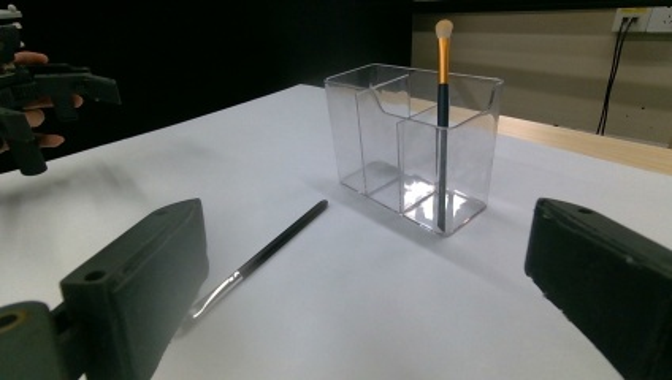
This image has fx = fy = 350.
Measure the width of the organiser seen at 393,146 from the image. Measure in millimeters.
My estimate is 128 mm.
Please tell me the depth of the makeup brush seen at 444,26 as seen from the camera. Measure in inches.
Depth: 9.9 in.
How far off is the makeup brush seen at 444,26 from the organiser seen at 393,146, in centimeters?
Roughly 9.7 cm in a straight line.
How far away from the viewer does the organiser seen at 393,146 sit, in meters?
I'd estimate 0.246 m.
